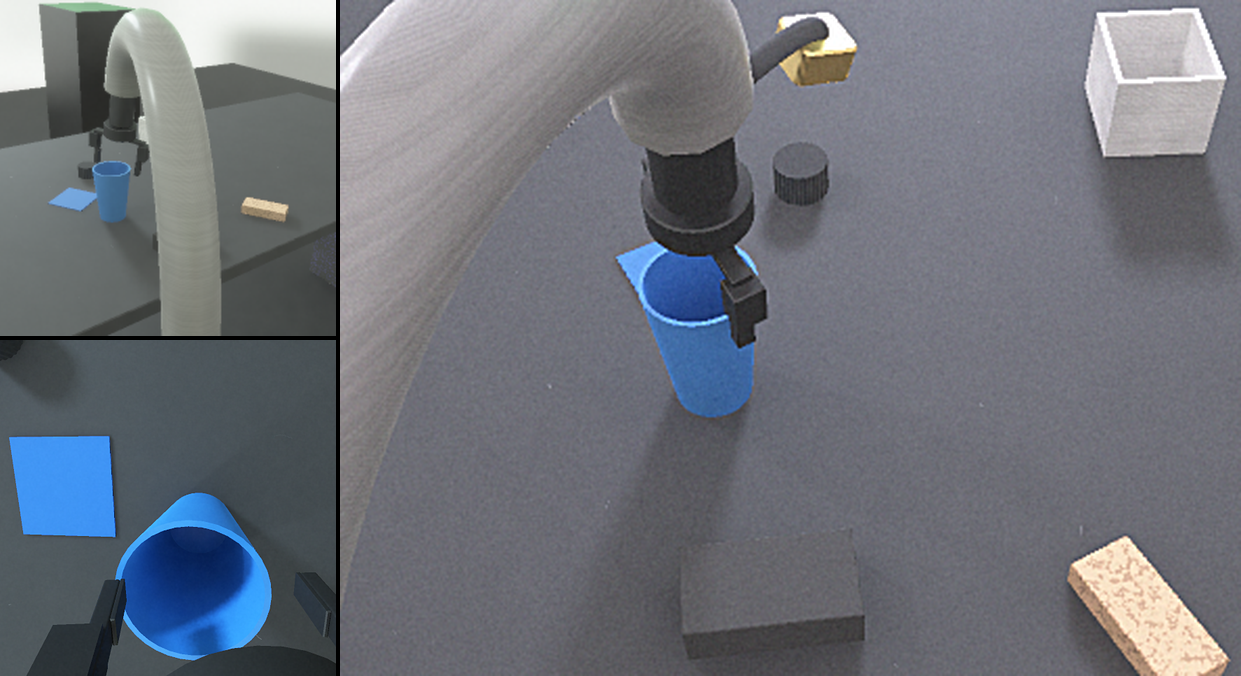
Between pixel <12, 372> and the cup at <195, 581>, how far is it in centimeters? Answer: 21.1
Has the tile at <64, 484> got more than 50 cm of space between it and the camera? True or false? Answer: False
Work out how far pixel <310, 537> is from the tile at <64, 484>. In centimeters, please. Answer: 20.4
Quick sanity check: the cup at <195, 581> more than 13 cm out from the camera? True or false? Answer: True
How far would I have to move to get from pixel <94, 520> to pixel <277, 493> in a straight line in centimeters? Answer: 15.0
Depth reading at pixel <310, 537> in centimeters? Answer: 24.7
